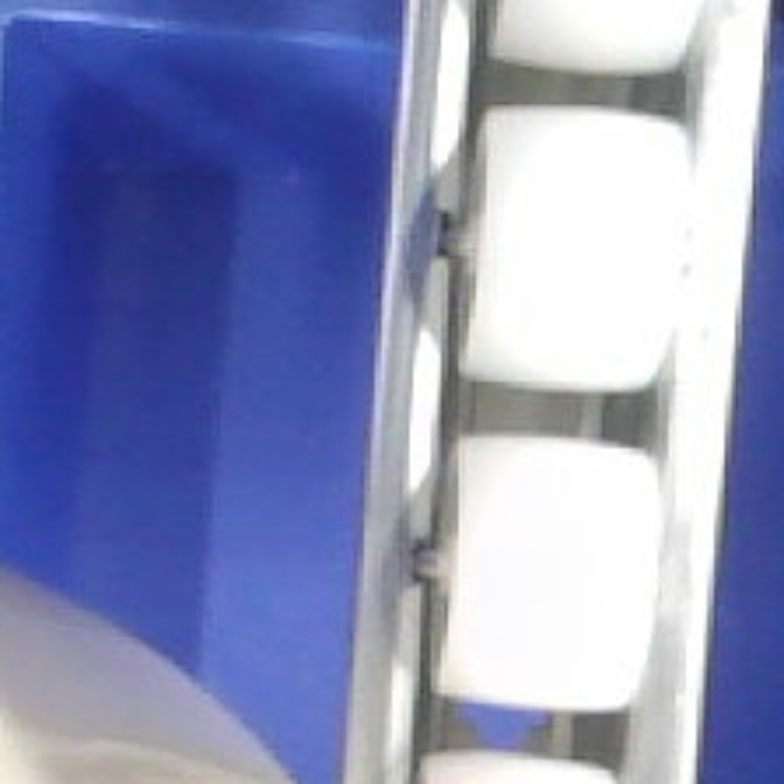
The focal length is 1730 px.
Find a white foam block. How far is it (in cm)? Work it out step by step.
Pixel: (582, 187)
Endpoints: (569, 391), (591, 108)
Span in the image = √((591 − 569)² + (391 − 108)²) = 284 px
Real span ≈ 3.2 cm
Depth = focal length × real span / span in the image = 1730 × 3.2 / 284 = 19.5 cm
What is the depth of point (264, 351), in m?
0.69
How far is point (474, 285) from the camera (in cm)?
19.8
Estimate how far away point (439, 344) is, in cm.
21.0
